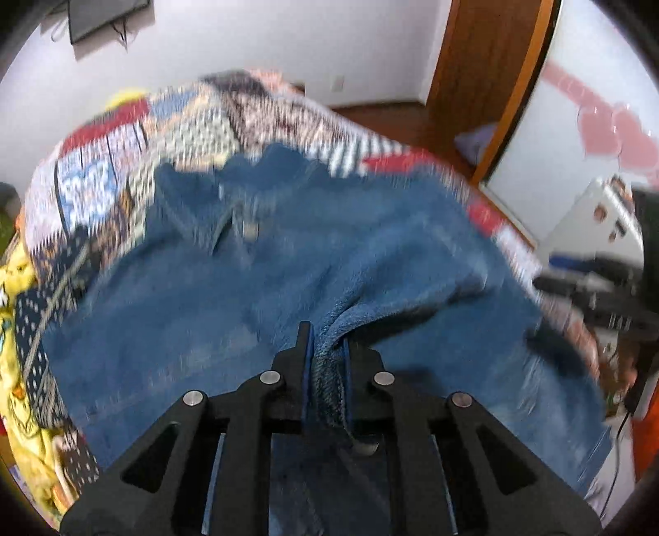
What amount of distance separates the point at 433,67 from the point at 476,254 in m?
2.108

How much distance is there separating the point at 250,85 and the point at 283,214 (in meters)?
0.462

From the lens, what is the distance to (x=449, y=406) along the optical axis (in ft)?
0.201

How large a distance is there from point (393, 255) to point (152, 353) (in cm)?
22.5

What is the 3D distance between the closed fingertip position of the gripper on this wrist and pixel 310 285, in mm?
81

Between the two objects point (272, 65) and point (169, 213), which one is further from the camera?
point (272, 65)

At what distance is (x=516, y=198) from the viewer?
0.939 meters

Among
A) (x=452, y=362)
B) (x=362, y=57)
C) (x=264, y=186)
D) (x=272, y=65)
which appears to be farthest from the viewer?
(x=362, y=57)

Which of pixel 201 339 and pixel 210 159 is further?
pixel 210 159

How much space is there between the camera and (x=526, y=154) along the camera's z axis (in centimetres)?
78.9

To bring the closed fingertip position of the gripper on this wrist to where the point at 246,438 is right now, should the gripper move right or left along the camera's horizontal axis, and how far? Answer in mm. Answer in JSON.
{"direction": "left", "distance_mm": 21}

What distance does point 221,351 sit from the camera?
6.74 inches

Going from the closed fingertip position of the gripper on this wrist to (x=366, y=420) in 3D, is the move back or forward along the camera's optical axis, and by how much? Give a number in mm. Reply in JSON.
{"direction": "back", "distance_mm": 68}

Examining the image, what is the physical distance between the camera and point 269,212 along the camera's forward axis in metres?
0.237

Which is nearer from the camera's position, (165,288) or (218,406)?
(218,406)

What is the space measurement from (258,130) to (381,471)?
0.491m

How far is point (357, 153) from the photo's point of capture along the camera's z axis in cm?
37.4

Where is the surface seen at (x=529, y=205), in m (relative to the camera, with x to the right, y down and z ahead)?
(0.928, -0.282, 0.886)

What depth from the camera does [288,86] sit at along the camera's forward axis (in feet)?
1.900

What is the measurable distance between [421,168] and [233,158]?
26.9cm

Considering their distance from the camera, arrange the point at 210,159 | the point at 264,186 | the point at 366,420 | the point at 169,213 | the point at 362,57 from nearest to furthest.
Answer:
1. the point at 366,420
2. the point at 169,213
3. the point at 264,186
4. the point at 210,159
5. the point at 362,57

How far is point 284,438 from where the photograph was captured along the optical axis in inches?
5.46

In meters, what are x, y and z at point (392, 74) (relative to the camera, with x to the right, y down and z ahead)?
(0.468, -1.427, 1.449)

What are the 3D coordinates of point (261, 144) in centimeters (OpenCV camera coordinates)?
(-11.3, -19.8, 37.3)

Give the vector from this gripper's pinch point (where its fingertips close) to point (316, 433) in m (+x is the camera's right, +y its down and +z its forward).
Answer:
(-0.008, 0.076, 0.010)

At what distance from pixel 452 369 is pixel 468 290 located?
72mm

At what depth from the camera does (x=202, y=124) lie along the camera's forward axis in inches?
13.29
